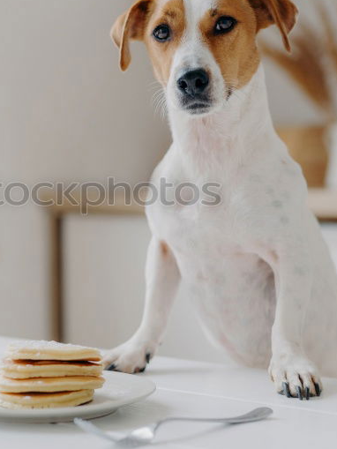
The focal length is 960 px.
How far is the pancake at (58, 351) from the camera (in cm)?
83.0
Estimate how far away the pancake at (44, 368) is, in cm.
82.9
